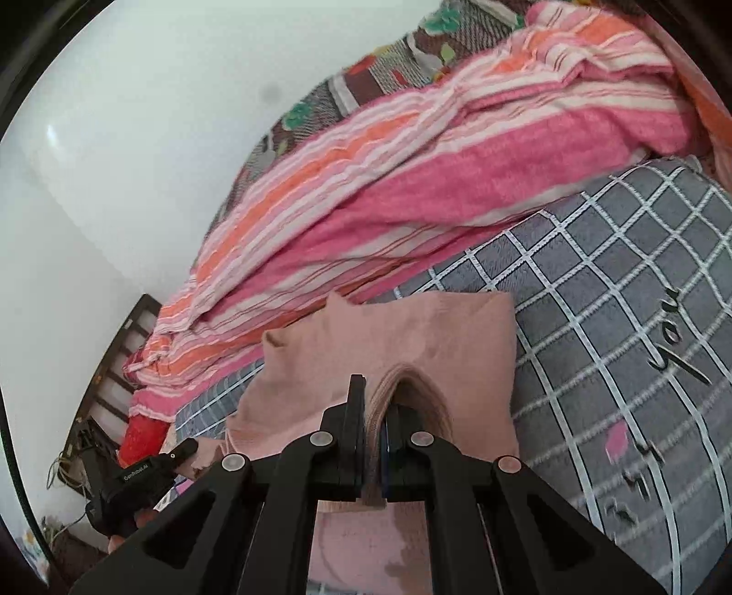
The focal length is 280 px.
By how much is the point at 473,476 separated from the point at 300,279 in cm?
33.3

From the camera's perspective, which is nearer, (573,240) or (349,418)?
(349,418)

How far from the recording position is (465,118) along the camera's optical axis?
22.2 centimetres

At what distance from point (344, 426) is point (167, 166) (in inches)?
33.95

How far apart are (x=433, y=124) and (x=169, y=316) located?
665 millimetres

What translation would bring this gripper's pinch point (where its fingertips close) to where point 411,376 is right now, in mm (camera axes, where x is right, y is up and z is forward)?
(15, 11, -22)

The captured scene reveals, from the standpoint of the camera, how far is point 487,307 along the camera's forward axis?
7.94 inches

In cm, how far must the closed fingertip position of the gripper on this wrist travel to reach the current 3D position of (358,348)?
15.8

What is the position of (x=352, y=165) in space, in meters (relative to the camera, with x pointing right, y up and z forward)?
(-0.021, 0.158, 0.275)

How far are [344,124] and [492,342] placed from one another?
0.324 m

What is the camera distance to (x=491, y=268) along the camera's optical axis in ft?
0.776

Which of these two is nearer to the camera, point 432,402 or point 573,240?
point 432,402

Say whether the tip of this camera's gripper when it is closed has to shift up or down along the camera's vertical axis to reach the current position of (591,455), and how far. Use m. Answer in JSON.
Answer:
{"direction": "down", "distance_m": 0.049}

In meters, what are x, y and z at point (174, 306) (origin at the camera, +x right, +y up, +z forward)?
(-0.471, 0.012, 0.558)

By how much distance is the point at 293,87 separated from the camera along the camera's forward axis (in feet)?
1.252

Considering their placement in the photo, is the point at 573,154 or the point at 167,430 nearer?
the point at 573,154

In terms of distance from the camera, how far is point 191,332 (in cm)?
52.0

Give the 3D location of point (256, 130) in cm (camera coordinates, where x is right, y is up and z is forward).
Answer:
(-24.8, 39.3, 48.0)

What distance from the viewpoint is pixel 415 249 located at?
0.301 meters

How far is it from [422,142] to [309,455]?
10.97 inches

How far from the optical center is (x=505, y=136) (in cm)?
20.4

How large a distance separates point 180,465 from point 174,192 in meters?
0.762

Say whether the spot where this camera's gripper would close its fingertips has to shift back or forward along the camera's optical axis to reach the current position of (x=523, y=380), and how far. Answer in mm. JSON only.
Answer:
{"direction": "forward", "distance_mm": 52}

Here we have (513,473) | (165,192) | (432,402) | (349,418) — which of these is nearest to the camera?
(513,473)

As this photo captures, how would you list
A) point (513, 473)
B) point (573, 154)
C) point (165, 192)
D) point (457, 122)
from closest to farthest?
point (513, 473)
point (573, 154)
point (457, 122)
point (165, 192)

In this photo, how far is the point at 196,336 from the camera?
1.691 ft

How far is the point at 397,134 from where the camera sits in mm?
252
